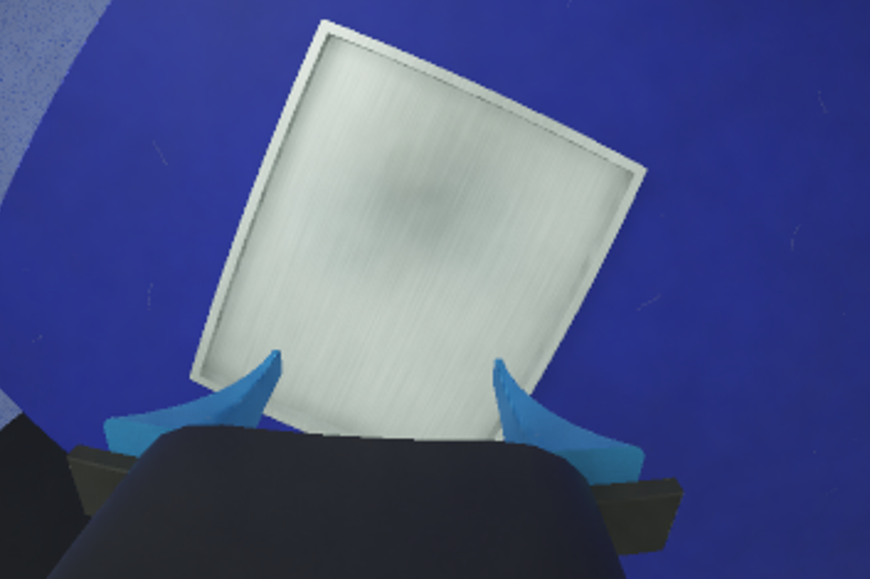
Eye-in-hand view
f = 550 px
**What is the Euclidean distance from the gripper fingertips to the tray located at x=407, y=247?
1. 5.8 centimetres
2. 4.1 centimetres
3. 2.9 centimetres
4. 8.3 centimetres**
4.

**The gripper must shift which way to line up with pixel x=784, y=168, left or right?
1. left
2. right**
2.

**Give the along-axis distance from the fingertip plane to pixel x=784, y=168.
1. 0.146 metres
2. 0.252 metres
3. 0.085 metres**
3.

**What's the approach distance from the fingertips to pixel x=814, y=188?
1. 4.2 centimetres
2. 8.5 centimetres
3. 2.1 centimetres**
2.

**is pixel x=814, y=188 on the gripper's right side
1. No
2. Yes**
2.

